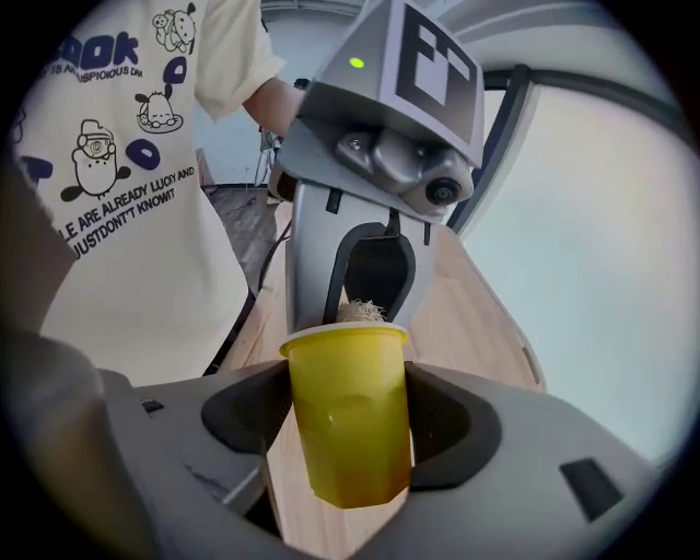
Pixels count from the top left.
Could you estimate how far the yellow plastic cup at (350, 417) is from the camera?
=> Looking through the camera, the yellow plastic cup at (350, 417) is about 5.2 centimetres away.
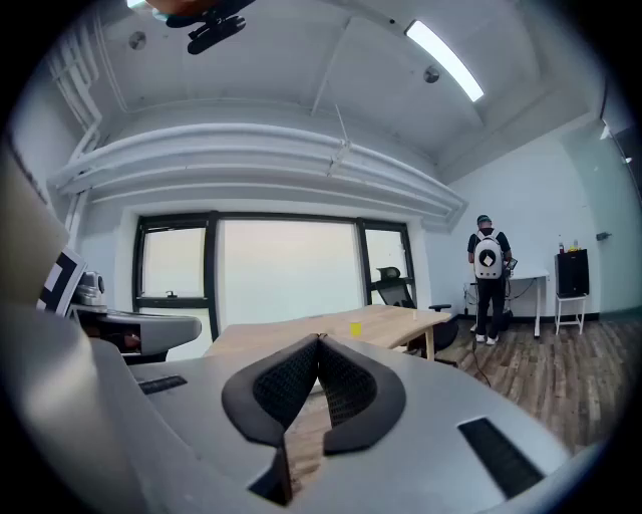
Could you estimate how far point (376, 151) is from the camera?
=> Looking through the camera, point (376, 151) is about 176.5 centimetres away.
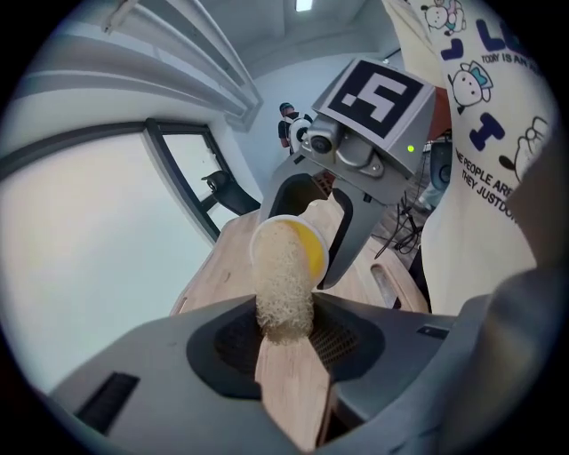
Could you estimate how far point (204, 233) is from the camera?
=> Looking through the camera, point (204, 233) is about 108.9 centimetres away.
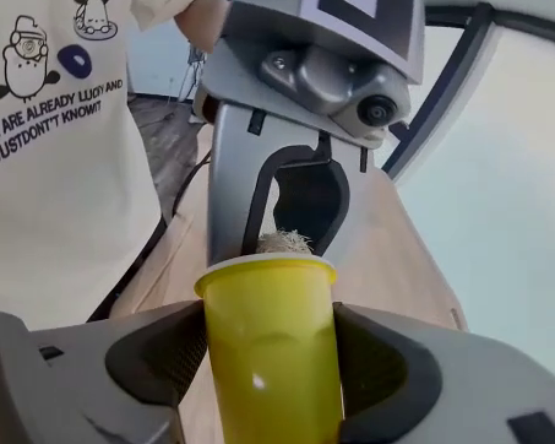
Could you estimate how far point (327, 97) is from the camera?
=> Looking through the camera, point (327, 97) is about 8.0 centimetres away.
